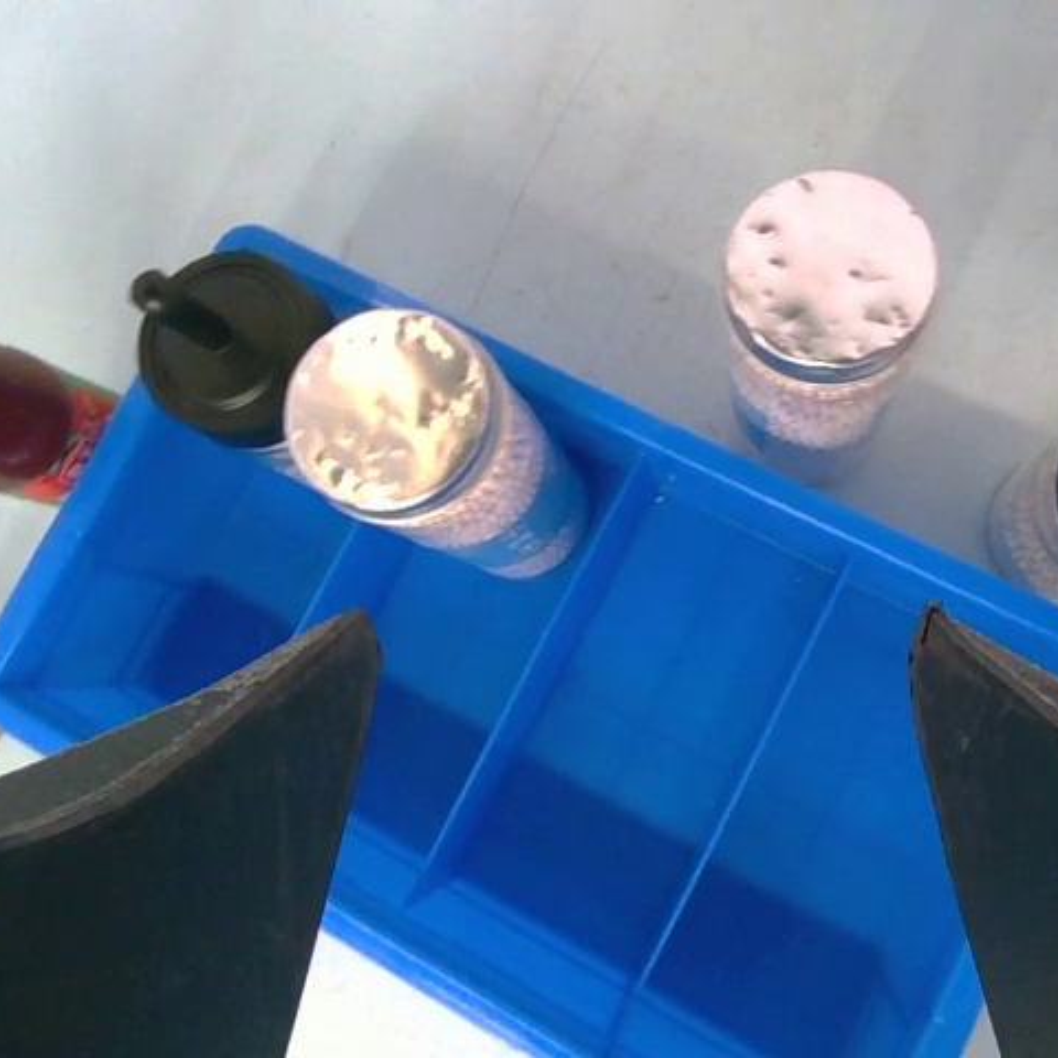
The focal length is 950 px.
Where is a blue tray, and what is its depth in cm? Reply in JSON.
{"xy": [644, 865], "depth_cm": 37.2}
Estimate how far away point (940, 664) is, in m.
0.133
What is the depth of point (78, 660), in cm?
36.4
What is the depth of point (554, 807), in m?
0.379
